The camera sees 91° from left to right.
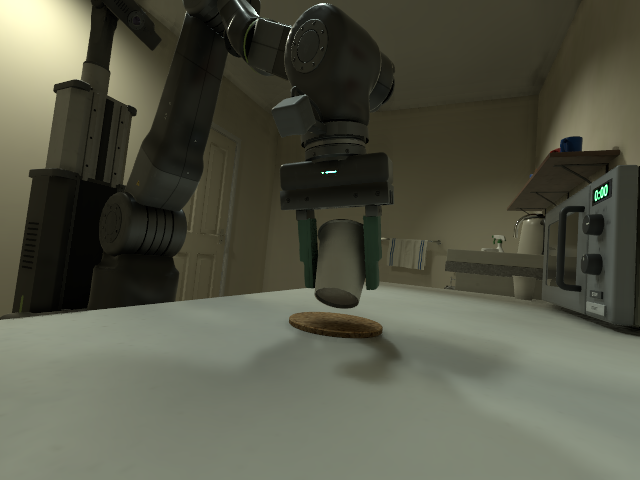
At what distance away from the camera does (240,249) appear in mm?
3405

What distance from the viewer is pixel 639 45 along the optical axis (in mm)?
1182

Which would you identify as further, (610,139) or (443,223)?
(443,223)

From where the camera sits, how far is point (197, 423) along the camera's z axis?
125mm

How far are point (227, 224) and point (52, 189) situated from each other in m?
2.607

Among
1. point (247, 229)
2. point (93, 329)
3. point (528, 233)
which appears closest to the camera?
point (93, 329)

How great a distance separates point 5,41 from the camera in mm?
1593

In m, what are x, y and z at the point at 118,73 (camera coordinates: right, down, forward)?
(-1.365, -1.128, 2.114)

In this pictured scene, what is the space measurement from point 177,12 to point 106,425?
2904mm

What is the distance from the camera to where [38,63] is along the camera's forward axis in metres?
1.720

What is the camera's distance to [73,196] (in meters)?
0.636

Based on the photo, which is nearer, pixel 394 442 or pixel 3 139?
pixel 394 442

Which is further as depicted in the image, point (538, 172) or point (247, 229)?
point (247, 229)

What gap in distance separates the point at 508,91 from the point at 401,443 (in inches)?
137.95

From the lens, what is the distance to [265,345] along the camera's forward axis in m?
0.240

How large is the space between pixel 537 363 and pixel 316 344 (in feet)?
0.612

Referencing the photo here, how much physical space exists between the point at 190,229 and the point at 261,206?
1087mm

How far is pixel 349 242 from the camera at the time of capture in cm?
32.0

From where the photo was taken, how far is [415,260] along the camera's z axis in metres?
3.069

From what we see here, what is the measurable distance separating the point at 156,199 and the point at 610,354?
66.9 cm

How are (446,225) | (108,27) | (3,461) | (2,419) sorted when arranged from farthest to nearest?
(446,225) → (108,27) → (2,419) → (3,461)

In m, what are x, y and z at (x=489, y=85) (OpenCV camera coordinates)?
(1.510, -1.376, 2.779)

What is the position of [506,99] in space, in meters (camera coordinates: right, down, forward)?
(1.761, -1.327, 2.946)
